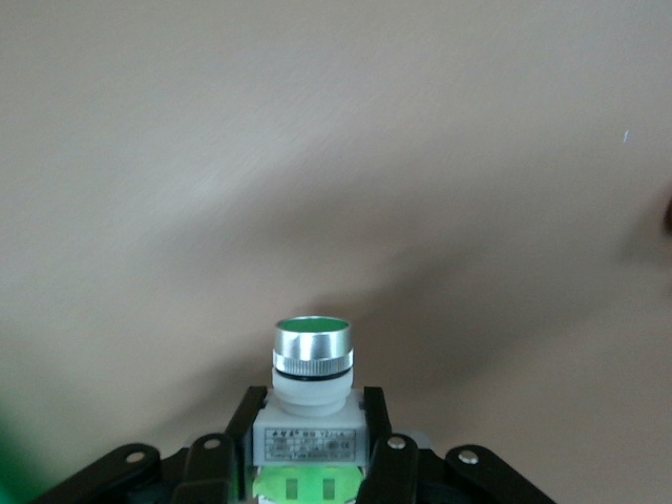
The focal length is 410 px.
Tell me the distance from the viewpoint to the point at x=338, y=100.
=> 17.1 centimetres.
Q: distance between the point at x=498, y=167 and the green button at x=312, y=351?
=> 11.7 centimetres.
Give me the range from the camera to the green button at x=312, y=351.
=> 13.2 centimetres.
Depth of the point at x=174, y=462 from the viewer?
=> 11.5 centimetres.
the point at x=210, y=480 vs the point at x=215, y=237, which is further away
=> The point at x=215, y=237.
